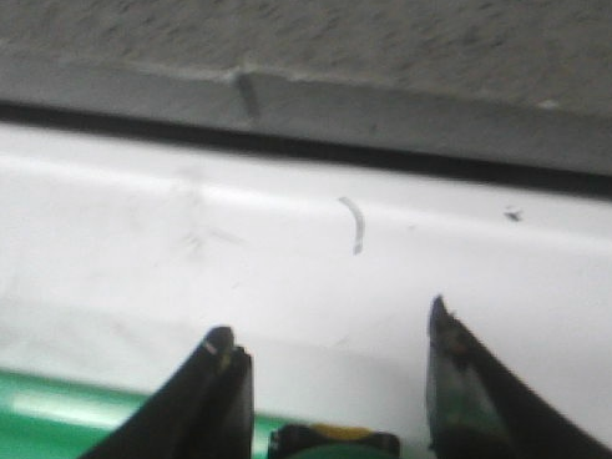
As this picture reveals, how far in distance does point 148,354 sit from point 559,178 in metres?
0.20

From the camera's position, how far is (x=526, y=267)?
266 mm

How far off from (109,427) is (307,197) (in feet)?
0.40

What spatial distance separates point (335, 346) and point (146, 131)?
134 mm

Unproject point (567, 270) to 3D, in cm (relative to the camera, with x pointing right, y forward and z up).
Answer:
(11.3, 26.5, -1.7)

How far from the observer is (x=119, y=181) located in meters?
0.29

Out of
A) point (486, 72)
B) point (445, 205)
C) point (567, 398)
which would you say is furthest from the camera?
point (445, 205)

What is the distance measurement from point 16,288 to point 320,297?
0.13 metres

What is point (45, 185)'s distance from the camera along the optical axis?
28.7 centimetres

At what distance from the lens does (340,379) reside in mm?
255

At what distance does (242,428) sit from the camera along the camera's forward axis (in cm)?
10.7

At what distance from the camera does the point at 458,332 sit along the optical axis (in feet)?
0.35

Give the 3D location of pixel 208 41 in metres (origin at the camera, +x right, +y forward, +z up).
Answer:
(-0.032, 0.200, 0.061)

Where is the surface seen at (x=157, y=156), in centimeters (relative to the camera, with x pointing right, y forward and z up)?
(-6.9, 28.8, 3.4)

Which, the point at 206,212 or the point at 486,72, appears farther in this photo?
the point at 206,212

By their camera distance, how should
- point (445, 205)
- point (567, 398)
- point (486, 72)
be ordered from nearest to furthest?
point (486, 72) < point (567, 398) < point (445, 205)

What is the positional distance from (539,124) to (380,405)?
127 mm

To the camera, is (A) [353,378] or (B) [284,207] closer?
(A) [353,378]

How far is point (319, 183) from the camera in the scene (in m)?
0.28

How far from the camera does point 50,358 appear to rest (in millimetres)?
262

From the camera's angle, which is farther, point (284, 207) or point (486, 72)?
point (284, 207)

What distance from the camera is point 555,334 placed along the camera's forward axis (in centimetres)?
25.8

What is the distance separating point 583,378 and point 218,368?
0.680 ft
